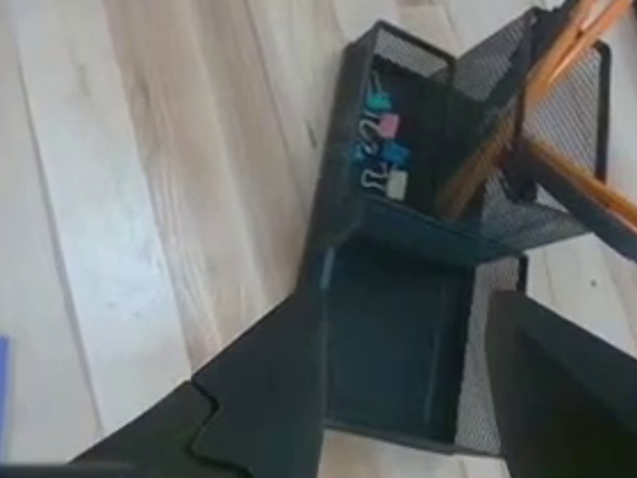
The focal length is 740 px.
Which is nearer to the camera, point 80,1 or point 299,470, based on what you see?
point 299,470

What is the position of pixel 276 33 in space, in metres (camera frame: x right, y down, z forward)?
(-0.023, -0.112, 0.397)

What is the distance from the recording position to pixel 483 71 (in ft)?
1.247

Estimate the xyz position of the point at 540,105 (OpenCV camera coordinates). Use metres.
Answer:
(0.117, -0.070, 0.382)

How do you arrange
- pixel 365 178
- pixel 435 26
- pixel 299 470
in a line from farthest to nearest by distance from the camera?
pixel 435 26 > pixel 365 178 > pixel 299 470

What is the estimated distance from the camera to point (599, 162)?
1.169ft

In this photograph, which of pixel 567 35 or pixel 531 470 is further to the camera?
pixel 567 35

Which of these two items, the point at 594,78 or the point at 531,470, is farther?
the point at 594,78

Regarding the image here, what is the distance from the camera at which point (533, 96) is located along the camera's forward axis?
1.182 ft

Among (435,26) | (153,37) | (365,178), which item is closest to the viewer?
(153,37)

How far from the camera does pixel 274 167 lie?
38.1cm

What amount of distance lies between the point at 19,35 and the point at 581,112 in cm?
27.3

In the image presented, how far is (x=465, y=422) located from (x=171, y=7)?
0.864 ft

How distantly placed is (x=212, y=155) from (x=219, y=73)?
1.76 inches

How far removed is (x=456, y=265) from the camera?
16.06 inches

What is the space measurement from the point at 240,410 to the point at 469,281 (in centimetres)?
36.1

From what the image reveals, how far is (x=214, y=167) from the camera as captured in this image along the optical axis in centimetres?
36.5

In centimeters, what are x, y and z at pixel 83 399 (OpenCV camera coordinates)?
(-9.9, 6.7, 31.8)

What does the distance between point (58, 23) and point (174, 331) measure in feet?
0.500

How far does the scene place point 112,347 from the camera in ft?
1.074

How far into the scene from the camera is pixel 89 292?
327mm

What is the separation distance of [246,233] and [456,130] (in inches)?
4.88

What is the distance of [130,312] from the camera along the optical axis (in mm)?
334
